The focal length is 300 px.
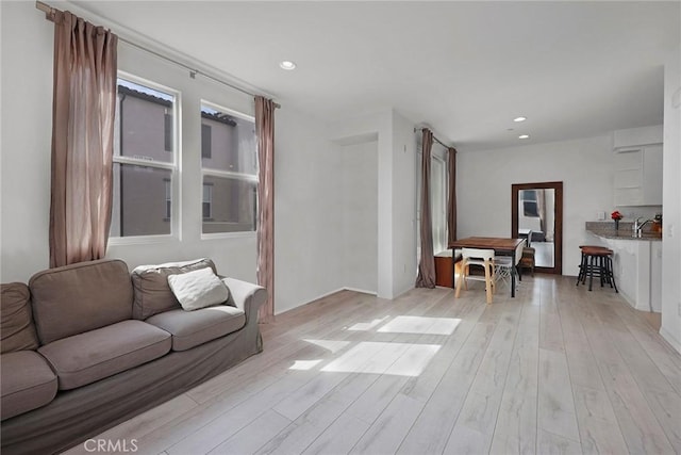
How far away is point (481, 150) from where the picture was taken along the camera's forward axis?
6781 millimetres

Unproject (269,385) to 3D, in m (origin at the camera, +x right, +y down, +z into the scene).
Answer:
(-0.50, 1.11, 2.13)

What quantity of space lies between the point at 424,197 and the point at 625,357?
313 centimetres

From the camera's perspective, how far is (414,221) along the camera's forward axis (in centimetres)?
499

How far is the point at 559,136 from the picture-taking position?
5.67 m

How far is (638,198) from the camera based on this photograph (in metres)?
5.21

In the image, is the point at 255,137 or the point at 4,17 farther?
the point at 255,137

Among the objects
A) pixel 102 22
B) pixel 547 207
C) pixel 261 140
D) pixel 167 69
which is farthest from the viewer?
pixel 547 207

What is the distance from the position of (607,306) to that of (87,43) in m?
6.01

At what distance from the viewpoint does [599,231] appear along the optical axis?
18.6 feet

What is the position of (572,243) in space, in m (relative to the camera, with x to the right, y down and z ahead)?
(4.60, 0.32, 5.97)

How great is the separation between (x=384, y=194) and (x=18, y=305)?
3.72 metres

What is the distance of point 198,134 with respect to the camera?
118 inches

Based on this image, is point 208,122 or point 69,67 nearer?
point 69,67

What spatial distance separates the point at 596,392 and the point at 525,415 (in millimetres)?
644

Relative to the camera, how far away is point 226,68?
9.80 ft

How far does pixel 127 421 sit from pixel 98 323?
26.8 inches

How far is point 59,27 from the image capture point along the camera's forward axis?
2.06 meters

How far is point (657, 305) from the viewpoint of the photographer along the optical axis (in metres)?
3.67

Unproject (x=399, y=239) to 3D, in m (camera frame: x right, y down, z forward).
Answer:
(0.88, 0.17, 4.51)

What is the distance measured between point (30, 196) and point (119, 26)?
142cm

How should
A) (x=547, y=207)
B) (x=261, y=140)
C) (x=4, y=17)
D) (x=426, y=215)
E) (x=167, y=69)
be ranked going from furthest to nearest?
(x=547, y=207), (x=426, y=215), (x=261, y=140), (x=167, y=69), (x=4, y=17)
